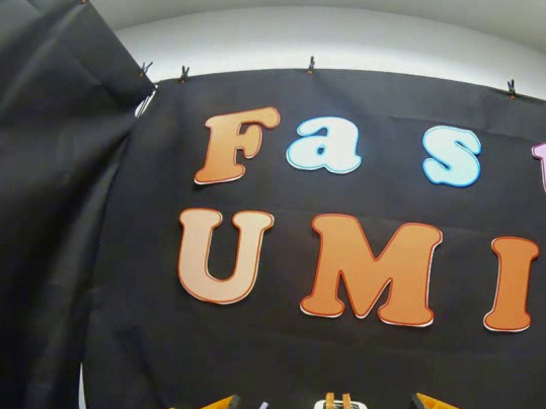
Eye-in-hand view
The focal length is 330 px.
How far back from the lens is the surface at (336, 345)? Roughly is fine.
Looks like 754 mm.
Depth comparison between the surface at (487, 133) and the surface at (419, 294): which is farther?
The surface at (487, 133), I'd say.
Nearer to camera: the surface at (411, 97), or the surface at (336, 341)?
The surface at (336, 341), it seems.
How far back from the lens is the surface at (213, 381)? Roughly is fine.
The camera is 800 mm from the surface at (213, 381).
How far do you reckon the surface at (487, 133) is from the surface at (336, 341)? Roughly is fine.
It comes to 926 mm.
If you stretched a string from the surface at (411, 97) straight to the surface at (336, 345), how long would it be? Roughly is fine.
Close to 983 mm.
